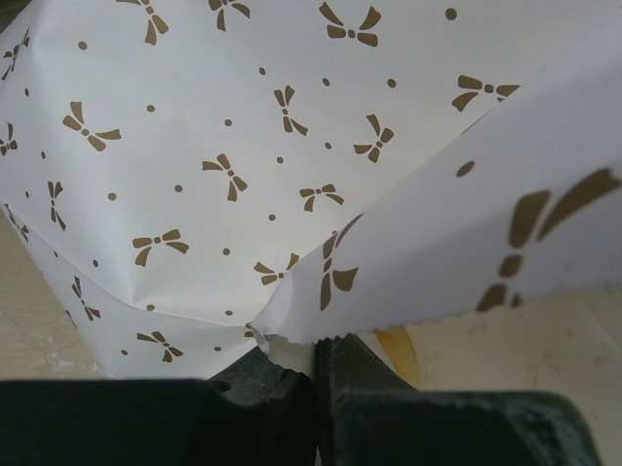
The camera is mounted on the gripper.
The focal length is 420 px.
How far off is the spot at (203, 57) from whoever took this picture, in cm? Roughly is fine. 18
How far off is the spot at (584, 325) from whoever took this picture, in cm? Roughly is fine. 29
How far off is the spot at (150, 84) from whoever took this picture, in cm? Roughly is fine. 18
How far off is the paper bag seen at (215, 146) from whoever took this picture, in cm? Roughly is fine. 18
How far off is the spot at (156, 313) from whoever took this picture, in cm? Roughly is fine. 17
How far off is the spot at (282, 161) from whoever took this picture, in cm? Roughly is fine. 19
